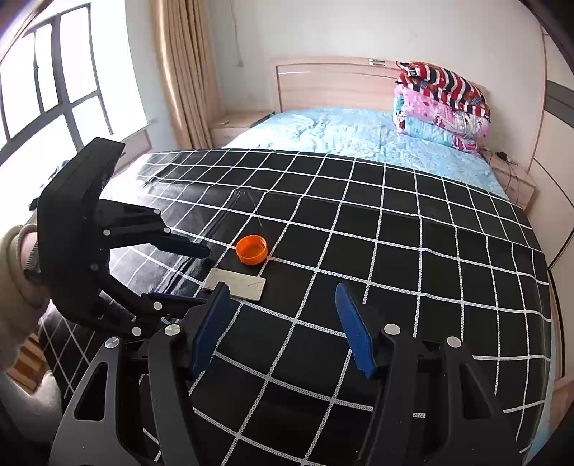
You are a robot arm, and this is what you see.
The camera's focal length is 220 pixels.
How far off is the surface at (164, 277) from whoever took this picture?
20.5cm or so.

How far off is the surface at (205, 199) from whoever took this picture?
29.6cm or so.

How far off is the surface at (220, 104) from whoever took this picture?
184.5cm or so.

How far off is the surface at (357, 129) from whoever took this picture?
117.3cm or so.

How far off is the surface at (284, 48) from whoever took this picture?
134.3cm or so.

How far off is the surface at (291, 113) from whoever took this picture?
160.1cm or so.

